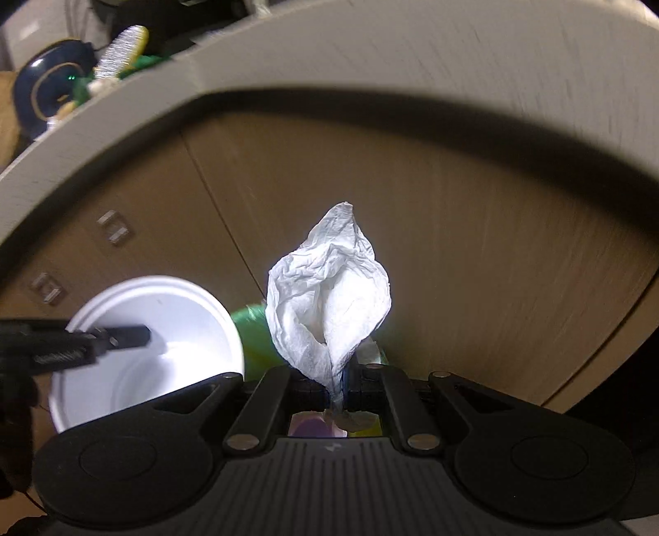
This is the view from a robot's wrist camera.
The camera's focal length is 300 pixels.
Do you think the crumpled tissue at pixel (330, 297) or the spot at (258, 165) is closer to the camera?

Looks like the crumpled tissue at pixel (330, 297).

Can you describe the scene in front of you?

A black gripper is holding a crumpled white tissue in front of wooden cabinet fronts, seen through a wide, curved view. A white round container is on the left with another black gripper reaching over it. A pale counter edge curves across the top, with a few items on it at the upper left.

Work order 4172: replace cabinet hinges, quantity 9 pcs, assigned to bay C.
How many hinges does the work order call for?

The work order calls for 9 pcs.

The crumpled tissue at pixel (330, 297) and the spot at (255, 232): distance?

Approximately 13.3 inches.

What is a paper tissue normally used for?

Wiping or blowing the nose

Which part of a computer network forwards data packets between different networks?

A router

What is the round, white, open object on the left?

A white bucket or bin

